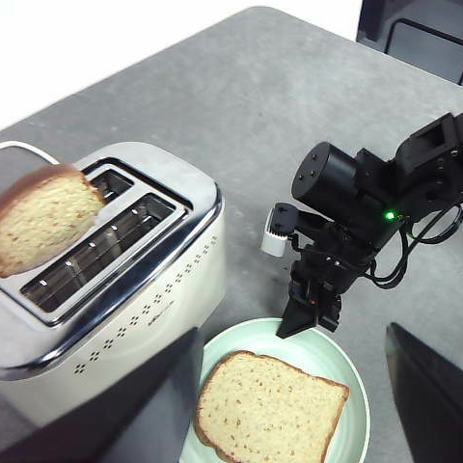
[request] For alignment with the plate at (351,376), would you move the gripper left or right? Return JSON.
[reply] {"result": "right"}
[request] If you want to line up with the toaster at (125,280), is it a left or a right move? Return JSON.
[reply] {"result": "left"}
[request] Up or down from the gripper's aim in the wrist cam: how far to the plate at (351,376), in m? Roughly is fine. Return JSON. Positive means up.
[reply] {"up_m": -0.26}
